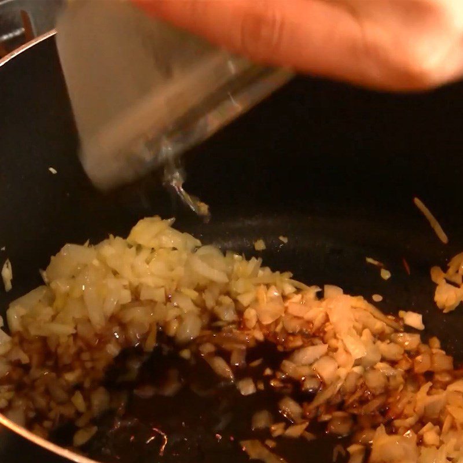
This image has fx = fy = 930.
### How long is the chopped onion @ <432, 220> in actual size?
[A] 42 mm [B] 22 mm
[B] 22 mm

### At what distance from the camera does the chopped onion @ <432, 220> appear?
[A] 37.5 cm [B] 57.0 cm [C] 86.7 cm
[A] 37.5 cm

